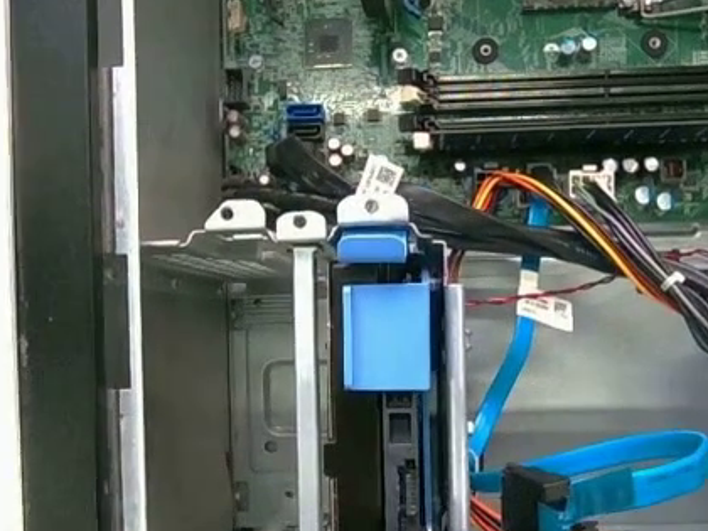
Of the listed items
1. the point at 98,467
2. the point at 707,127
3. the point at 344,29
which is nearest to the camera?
the point at 98,467

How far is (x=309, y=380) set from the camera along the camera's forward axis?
166 mm

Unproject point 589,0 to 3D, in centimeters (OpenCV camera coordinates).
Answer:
(10.5, -11.8, 30.5)

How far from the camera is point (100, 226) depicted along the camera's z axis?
158 millimetres

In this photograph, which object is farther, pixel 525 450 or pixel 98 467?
pixel 525 450

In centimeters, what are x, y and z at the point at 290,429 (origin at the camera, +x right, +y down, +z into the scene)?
(-3.0, 7.9, 31.7)

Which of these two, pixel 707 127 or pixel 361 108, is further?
pixel 361 108

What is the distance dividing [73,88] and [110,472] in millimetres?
89

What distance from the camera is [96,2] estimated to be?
0.163m

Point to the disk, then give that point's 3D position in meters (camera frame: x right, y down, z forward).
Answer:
(407, 452), at (0.013, 0.047, 0.166)

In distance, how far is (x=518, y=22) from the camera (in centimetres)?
30.8

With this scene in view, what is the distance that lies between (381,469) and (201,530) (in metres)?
0.113

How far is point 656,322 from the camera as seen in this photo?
308 mm

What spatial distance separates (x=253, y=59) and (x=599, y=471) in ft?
0.761

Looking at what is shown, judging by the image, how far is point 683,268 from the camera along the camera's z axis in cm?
24.6

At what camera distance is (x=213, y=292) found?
301 millimetres

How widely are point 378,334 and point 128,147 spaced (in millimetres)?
74

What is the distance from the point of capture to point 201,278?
282 mm

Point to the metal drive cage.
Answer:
(309, 415)
